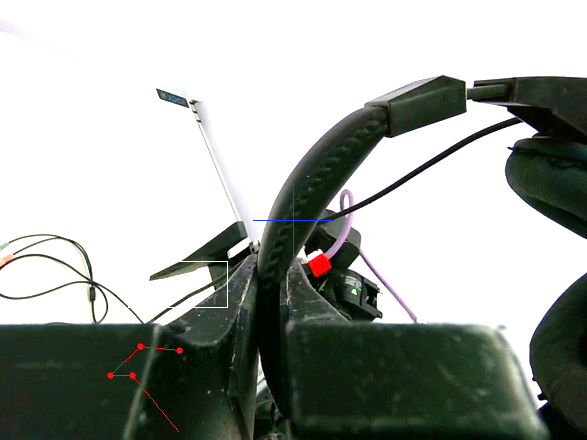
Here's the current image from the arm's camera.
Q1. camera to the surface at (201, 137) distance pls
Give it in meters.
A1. Approximately 0.961 m.

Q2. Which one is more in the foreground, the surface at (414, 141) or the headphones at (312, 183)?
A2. the headphones at (312, 183)

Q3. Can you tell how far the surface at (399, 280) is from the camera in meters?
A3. The surface at (399, 280) sits about 0.817 m away.

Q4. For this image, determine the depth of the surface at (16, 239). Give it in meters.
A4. About 0.482 m.

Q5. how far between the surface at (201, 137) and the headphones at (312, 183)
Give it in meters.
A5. ~0.911 m

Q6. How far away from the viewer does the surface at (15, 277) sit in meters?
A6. 0.462 m or so.

